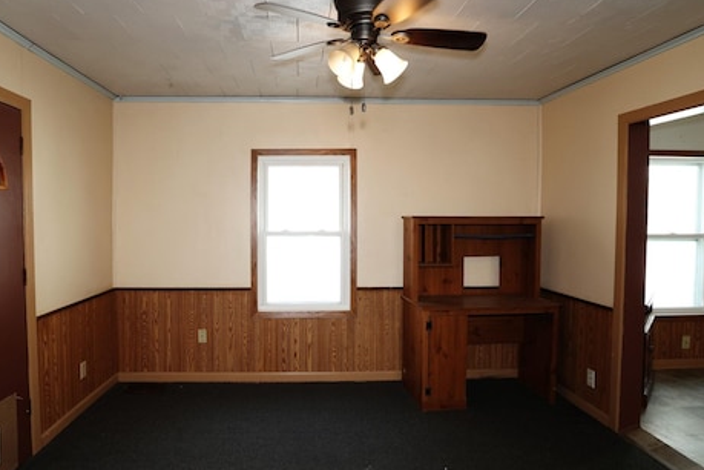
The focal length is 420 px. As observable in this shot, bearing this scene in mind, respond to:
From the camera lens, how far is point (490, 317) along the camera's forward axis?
3926mm

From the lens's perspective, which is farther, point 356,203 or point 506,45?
point 356,203

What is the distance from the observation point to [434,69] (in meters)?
3.18

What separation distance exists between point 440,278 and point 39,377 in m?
3.21

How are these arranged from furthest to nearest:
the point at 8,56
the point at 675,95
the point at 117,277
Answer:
the point at 117,277 > the point at 675,95 > the point at 8,56

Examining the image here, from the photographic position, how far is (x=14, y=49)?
2.28m

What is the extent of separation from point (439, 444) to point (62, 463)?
2.41 m

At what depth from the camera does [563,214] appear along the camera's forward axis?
382 cm

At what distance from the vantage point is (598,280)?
11.2 ft

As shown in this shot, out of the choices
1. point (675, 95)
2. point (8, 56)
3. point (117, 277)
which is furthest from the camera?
point (117, 277)

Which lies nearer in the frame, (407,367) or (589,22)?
(589,22)

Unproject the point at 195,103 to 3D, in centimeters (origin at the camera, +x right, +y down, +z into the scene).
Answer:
(-143, -119, 368)

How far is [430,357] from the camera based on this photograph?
339 centimetres

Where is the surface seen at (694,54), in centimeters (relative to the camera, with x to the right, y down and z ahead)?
(197, -105, 269)

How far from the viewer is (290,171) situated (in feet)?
12.7

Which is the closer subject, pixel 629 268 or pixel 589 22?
pixel 589 22

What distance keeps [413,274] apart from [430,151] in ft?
3.87

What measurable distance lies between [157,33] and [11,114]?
0.98m

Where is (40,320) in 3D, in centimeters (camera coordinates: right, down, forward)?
(-204, 56, 254)

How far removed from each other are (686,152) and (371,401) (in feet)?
12.9

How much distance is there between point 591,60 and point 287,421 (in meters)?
3.36

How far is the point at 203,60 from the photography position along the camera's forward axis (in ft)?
9.31

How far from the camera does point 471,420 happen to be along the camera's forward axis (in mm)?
3285
